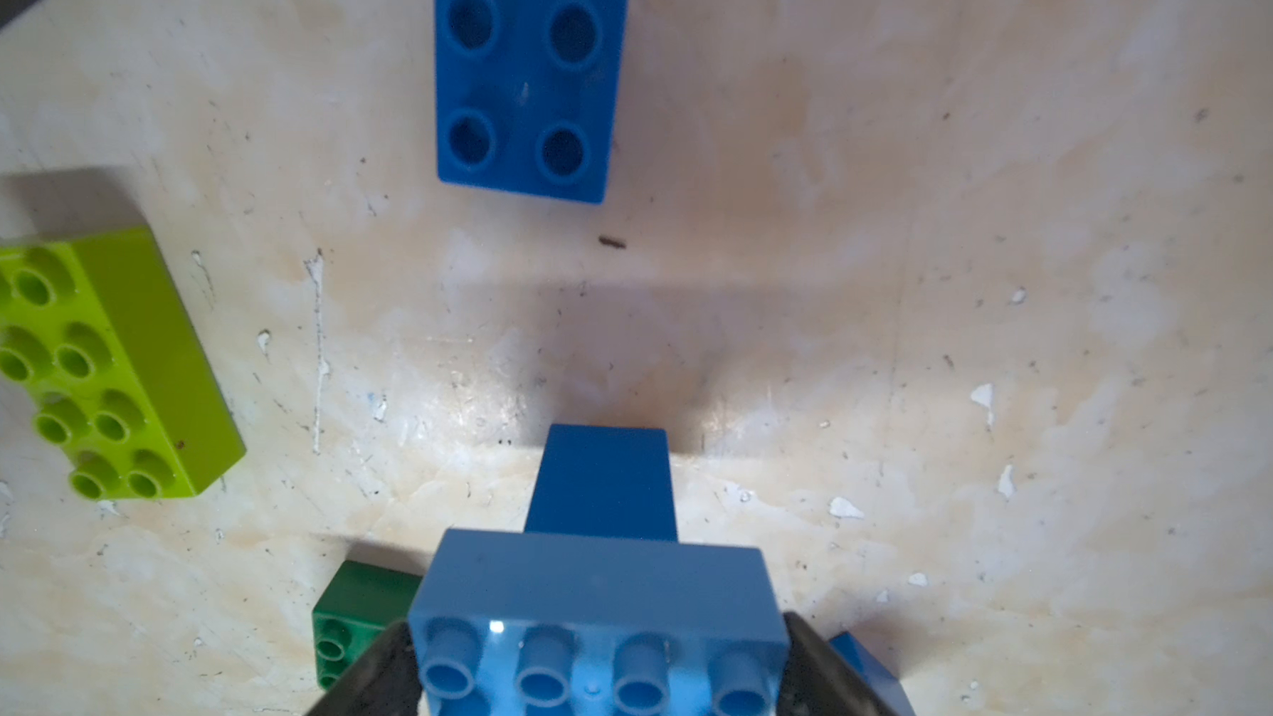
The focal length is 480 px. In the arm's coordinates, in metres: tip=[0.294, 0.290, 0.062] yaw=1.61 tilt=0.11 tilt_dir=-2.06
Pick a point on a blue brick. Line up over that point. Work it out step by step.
Blue brick: at (529, 33)
Going straight down, the gripper lands at: (595, 644)
Gap right in the picture: about -0.013 m
Gap up in the picture: about 0.101 m
Picture right, in the arm's axes = (cos(yaw), sin(yaw)) = (cos(1.61), sin(1.61)) = (-0.039, 0.999)
Picture up, in the arm's axes = (-sin(yaw), cos(yaw)) = (-0.999, -0.039)
Move = gap right * picture right + gap up * picture up = -0.013 * (-0.039, 0.999) + 0.101 * (-0.999, -0.039) = (-0.100, -0.017) m
New position = tip + move = (0.294, 0.290) + (-0.100, -0.017) = (0.194, 0.273) m
Distance to move = sqrt((-0.100)^2 + (-0.017)^2) = 0.101 m
Lined up to begin with (within 0.02 m)? 0.101 >= 0.02, so no
